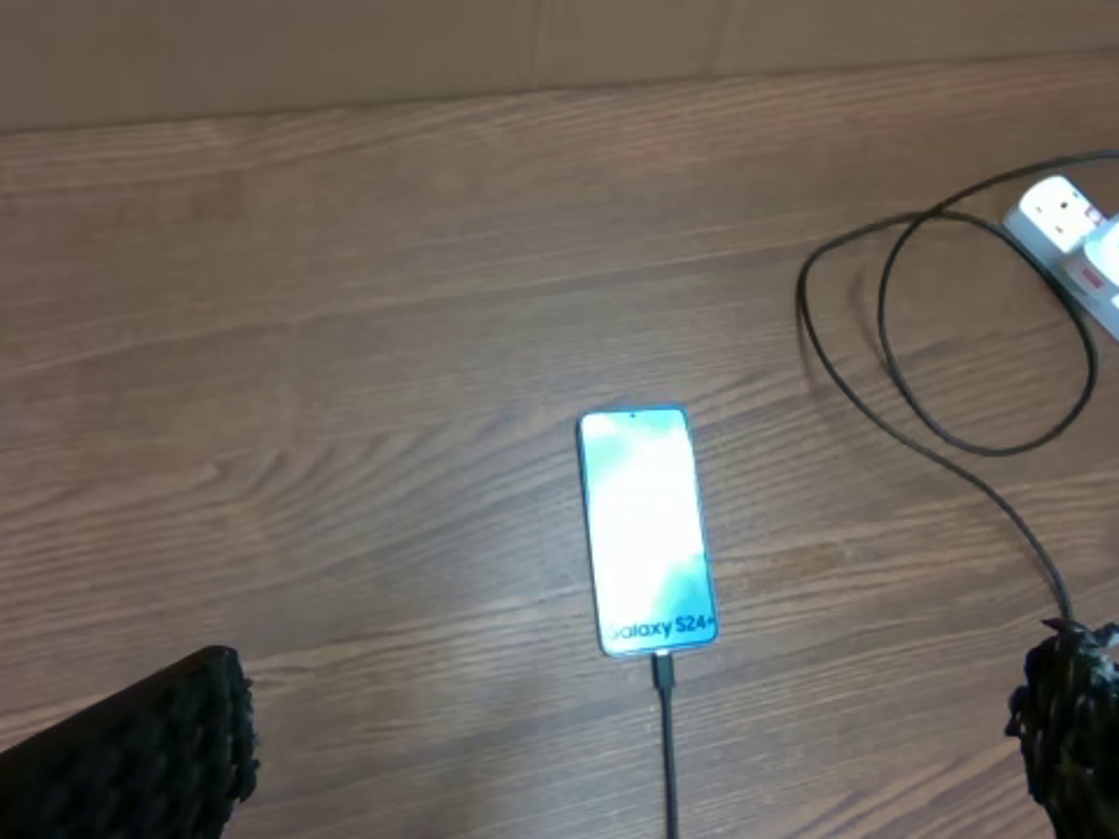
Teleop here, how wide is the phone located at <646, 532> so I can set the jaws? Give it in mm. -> 77mm
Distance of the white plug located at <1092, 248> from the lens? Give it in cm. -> 56.8cm
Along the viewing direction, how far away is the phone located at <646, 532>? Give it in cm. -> 49.4cm
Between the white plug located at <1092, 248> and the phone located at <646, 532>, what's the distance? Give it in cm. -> 40.2cm
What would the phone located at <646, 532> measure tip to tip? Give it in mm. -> 157mm
